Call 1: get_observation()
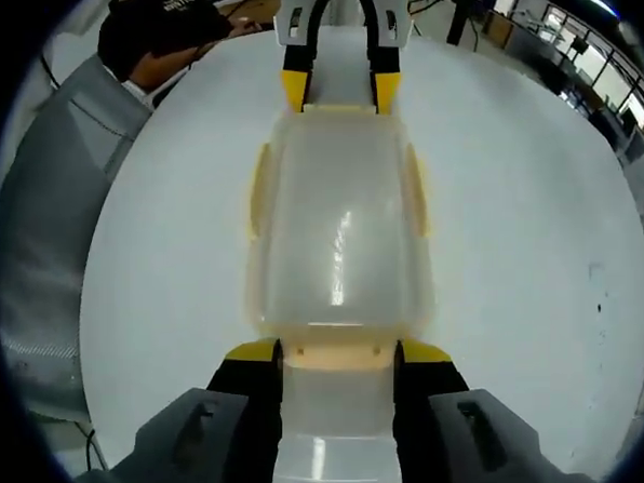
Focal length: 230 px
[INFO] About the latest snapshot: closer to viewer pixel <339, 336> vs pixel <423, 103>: pixel <339, 336>
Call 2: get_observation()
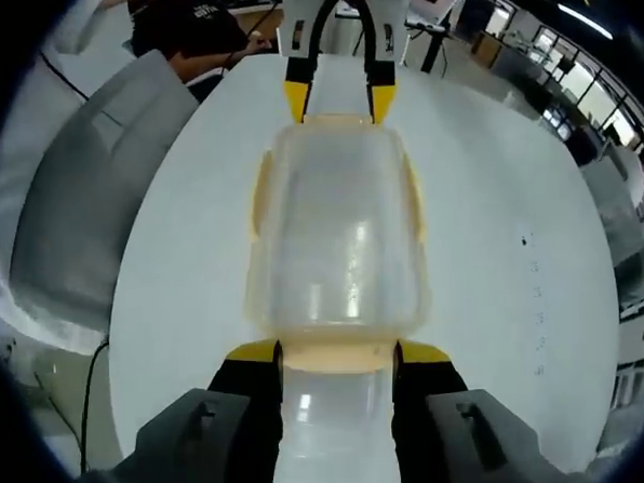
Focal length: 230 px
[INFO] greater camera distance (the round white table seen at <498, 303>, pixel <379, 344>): the round white table seen at <498, 303>
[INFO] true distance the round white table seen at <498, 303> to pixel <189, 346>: 14.5 inches
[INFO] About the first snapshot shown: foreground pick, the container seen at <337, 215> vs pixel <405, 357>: pixel <405, 357>
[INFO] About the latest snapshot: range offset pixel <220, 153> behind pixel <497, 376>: 4.2 inches
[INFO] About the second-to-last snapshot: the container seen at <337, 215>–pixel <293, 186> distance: 1.5 inches
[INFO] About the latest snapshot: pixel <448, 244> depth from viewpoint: 9.9 inches
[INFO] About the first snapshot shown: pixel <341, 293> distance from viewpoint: 4.8 inches
